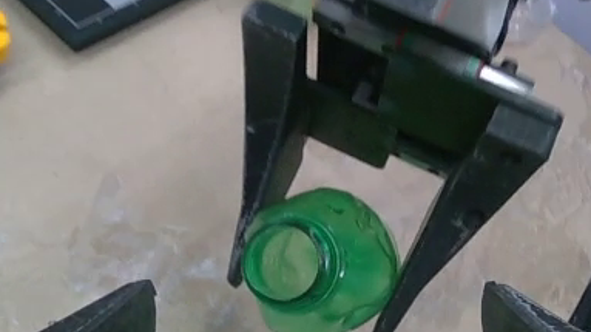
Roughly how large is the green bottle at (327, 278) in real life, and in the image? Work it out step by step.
Actual size ≈ 5.4 cm
Endpoints: (288, 199), (353, 329)
Size in the image = √((353 − 288)² + (329 − 199)²) = 145 px
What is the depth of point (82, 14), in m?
0.464
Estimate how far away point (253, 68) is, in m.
0.214
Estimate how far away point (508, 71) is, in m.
0.204
